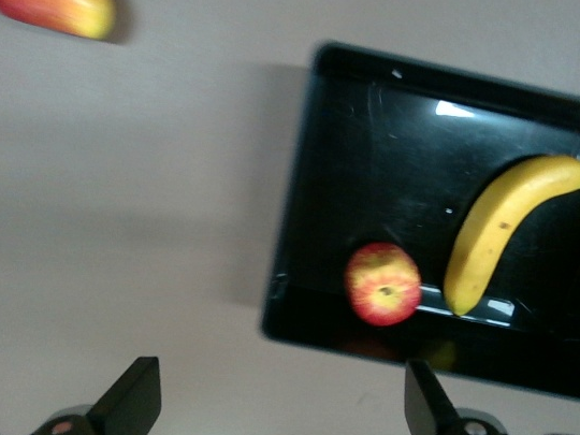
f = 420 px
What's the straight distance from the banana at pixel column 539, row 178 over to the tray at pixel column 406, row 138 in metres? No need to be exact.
0.12
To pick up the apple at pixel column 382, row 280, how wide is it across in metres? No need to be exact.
0.07
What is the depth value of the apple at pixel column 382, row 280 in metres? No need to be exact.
0.37
